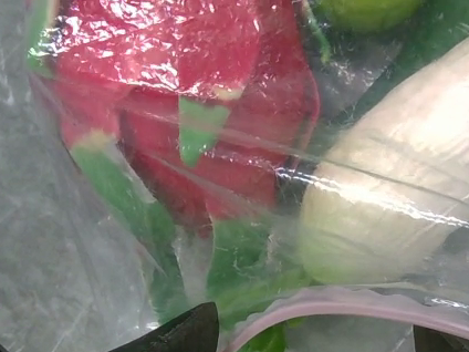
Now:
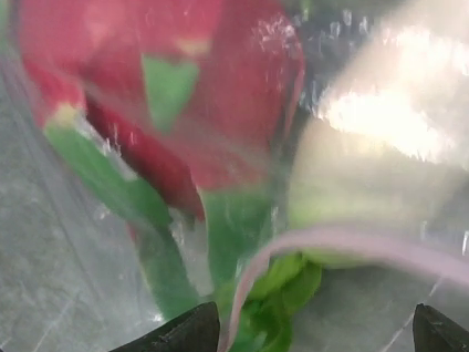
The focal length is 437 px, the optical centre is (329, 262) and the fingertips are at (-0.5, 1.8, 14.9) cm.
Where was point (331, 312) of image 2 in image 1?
[336, 323]
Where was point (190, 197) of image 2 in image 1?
[199, 221]
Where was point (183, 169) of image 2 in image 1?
[196, 196]
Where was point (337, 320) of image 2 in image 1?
[343, 330]
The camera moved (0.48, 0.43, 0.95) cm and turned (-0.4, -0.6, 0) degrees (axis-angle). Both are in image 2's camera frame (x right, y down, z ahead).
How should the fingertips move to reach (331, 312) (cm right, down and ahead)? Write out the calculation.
Match in image 1: (336, 323)
Lens distortion: small
Without the rotation = (336, 323) rotated by (0.4, 0.6, 0) degrees = (341, 320)
Disparity in x = 341 − 331 = 10 px
Pixels from centre = 341 − 329 = 12 px
Depth = (focal length × move right − pixels from centre × move ahead) ÷ disparity = (437 × 0.48 − 12 × 0.95) ÷ 10 = (209.76 − 11.4) ÷ 10 = 198.36 ÷ 10 = 19.8 cm
Right of the camera = (x − centre x) × depth ÷ focal length = (331 − 329) × 19.8 ÷ 437 = 0.1 cm
Down from the camera = (y − centre y) × depth ÷ focal length = (312 − 262) × 19.8 ÷ 437 = 2.3 cm
Offset = (right, down, depth) − fingertips = (0.1, 2.3, 19.8) − (-0.5, 1.8, 14.9) = (0.6, 0.5, 4.9) cm
Between the fingers? no
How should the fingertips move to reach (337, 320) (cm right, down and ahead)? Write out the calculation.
Match in image 1: (343, 330)
Lens distortion: small, but there's too little parallax to triangulate reliably
Estimated depth ≈ 19.7 cm
Right of the camera = (x − centre x) × depth ÷ focal length = (337 − 329) × 19.7 ÷ 437 = 0.4 cm
Down from the camera = (y − centre y) × depth ÷ focal length = (320 − 262) × 19.7 ÷ 437 = 2.6 cm
Offset = (right, down, depth) − fingertips = (0.4, 2.6, 19.7) − (-0.5, 1.8, 14.9) = (0.9, 0.8, 4.8) cm
Between the fingers? no
